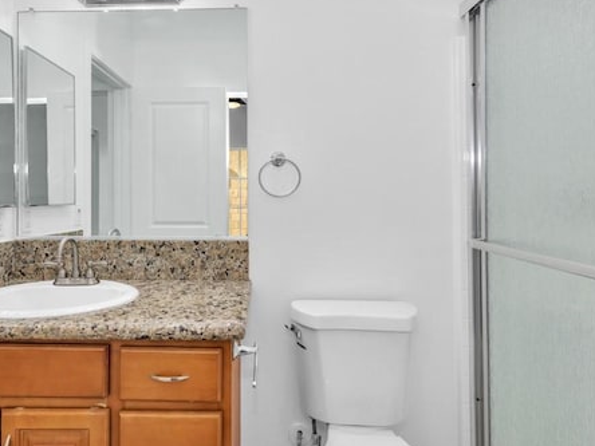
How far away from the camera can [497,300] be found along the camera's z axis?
1750mm

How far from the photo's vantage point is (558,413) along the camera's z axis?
142 centimetres

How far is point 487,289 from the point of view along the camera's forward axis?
182 centimetres

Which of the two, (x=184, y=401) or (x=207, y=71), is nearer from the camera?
(x=184, y=401)

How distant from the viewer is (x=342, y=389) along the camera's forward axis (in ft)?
5.56

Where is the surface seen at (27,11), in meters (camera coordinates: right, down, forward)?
(-1.06, -0.83, 1.82)

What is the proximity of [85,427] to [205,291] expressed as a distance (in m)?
0.59

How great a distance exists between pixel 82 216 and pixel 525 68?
1.61 m

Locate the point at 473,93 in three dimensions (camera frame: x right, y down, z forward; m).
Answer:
(0.63, -0.47, 1.83)

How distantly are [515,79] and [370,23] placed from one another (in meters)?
0.58

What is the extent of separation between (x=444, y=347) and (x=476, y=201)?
0.56 m

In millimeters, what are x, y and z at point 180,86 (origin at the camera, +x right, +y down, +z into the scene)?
(-453, -527, 1849)

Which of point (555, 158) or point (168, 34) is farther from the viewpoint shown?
point (168, 34)

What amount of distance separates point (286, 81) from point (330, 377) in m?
1.08

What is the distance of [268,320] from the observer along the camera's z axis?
1896 mm

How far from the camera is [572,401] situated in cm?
135

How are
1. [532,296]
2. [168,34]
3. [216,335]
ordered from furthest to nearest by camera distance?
[168,34] → [532,296] → [216,335]

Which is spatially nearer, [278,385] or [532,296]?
[532,296]

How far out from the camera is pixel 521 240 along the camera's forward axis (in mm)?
1558

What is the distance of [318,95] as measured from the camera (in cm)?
187

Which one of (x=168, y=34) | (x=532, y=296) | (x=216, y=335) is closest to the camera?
(x=216, y=335)

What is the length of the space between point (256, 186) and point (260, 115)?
10.7 inches

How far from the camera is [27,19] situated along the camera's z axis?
1.82 meters
